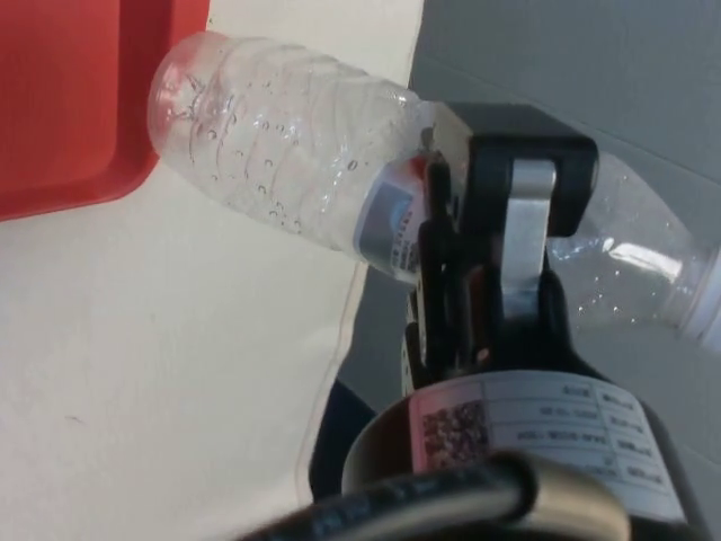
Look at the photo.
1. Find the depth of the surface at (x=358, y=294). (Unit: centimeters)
Somewhere near 66.7 cm.
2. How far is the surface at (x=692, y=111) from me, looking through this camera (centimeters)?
It's roughly 101.7 cm from the lens.
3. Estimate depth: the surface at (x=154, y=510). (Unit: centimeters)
Somewhere near 61.0 cm.
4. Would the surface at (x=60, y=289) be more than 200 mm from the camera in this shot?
yes
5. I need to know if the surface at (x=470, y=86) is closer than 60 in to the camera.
yes
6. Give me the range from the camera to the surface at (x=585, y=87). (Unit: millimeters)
It's roughly 1116 mm from the lens.
